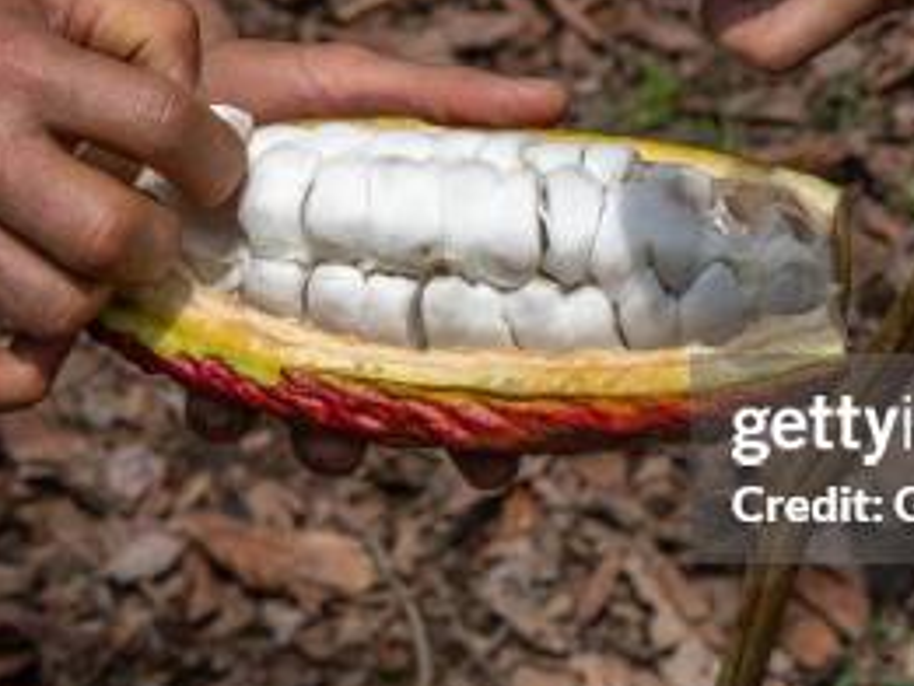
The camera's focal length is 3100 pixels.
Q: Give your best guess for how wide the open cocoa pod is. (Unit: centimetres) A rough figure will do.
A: 8 cm
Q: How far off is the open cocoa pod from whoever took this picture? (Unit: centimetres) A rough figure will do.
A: 82 cm
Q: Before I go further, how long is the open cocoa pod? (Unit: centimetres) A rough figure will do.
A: 19 cm
